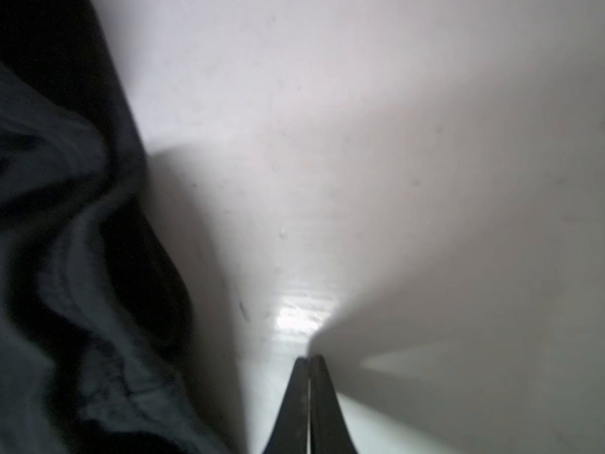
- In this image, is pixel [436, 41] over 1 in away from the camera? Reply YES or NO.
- YES
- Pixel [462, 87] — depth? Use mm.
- approximately 64 mm
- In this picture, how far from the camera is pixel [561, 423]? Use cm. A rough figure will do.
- approximately 7 cm
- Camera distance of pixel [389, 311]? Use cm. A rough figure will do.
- approximately 8 cm
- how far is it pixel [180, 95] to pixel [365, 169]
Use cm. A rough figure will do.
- approximately 8 cm
